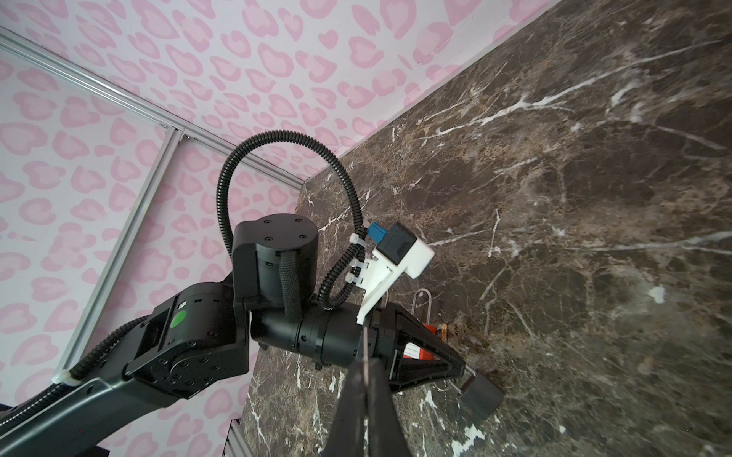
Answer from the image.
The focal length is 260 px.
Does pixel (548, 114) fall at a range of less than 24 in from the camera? Yes.
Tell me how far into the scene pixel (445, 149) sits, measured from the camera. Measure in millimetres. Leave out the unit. 403
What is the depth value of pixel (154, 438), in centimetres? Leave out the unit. 64.8
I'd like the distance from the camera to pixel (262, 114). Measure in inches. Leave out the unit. 26.8
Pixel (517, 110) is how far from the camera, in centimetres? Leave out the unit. 32.3
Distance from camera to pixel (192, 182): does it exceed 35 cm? Yes.
